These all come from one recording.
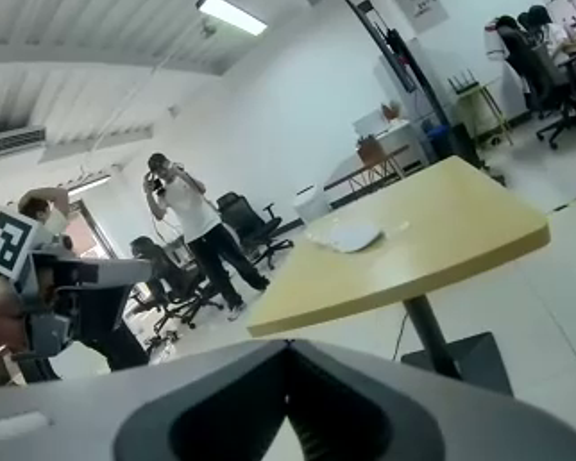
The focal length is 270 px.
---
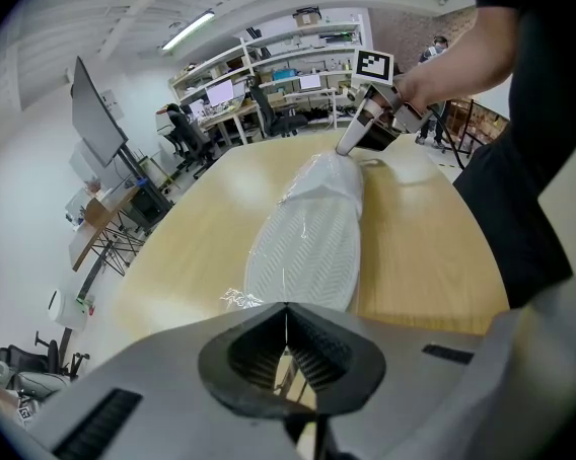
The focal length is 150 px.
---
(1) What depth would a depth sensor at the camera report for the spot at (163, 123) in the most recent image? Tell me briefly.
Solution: Around 1.39 m.
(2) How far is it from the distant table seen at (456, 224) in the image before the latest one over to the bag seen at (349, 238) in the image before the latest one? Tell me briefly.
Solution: About 0.26 m apart.
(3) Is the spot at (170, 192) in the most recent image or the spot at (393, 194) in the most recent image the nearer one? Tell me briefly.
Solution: The spot at (393, 194) in the most recent image is closer.
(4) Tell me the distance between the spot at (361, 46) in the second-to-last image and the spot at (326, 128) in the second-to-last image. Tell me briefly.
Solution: It's about 1.22 m.
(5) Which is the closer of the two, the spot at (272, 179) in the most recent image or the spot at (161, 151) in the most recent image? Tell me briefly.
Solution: The spot at (272, 179) in the most recent image is closest.
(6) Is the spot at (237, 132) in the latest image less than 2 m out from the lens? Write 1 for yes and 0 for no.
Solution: 0
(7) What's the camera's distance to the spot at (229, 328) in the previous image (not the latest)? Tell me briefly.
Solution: Looks like 2.48 m.
